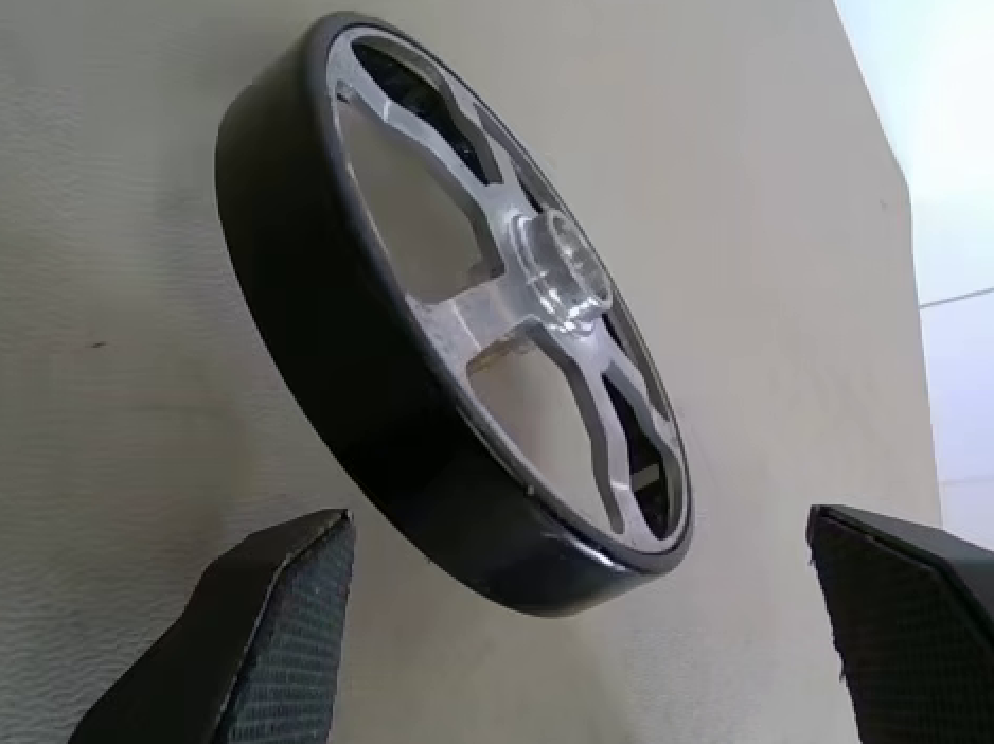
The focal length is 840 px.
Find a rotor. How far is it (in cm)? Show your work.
Pixel: (458, 308)
Opposite edges: (272, 66), (622, 589)
Size in pixels = √((622 − 272)² + (589 − 66)²) = 629 px
Real size ≈ 8.2 cm
Distance = focal length × real size / size in pixels = 840 × 8.2 / 629 = 11.0 cm
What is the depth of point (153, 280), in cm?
10.1
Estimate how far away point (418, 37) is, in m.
0.16
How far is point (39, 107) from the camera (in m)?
0.09
